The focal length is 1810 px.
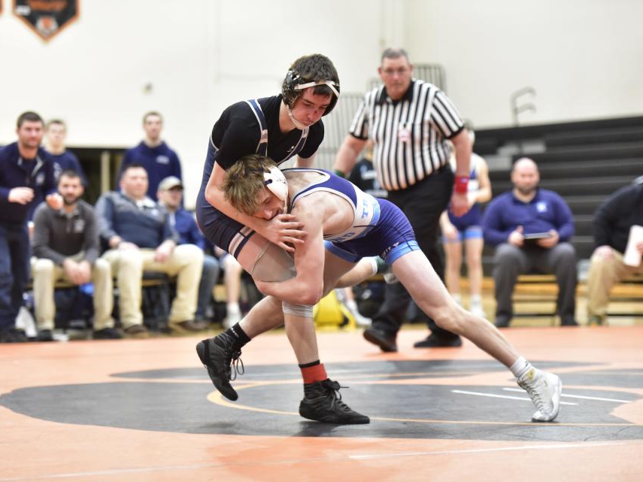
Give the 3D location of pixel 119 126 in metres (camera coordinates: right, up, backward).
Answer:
(-2.61, 1.47, -23.35)

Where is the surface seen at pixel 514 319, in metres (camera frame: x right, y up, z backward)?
(1.63, -0.66, -15.24)

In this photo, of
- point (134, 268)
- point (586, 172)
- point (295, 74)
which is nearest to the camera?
point (295, 74)

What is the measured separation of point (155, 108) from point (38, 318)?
1195 centimetres

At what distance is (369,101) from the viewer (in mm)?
9806

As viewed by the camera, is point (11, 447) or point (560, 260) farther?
point (560, 260)

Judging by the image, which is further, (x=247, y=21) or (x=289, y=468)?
(x=247, y=21)

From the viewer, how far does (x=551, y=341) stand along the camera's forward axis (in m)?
10.9

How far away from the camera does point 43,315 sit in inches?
477

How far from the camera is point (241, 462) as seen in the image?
4.47 m

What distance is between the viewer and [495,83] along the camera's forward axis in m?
27.8

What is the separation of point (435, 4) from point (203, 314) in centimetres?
1536

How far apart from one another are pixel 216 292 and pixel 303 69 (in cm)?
1405

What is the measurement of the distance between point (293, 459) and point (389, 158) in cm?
514

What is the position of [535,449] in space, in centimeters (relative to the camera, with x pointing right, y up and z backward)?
(55, -54, -467)

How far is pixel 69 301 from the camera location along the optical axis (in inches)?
527

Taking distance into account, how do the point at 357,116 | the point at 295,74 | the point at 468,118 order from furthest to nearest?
1. the point at 468,118
2. the point at 357,116
3. the point at 295,74

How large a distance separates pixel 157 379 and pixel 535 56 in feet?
64.9

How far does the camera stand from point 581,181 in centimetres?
2306

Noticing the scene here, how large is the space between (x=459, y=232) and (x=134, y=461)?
430 inches

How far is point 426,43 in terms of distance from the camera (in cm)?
2885

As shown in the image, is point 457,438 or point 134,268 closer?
point 457,438

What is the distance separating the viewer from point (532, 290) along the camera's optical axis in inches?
799
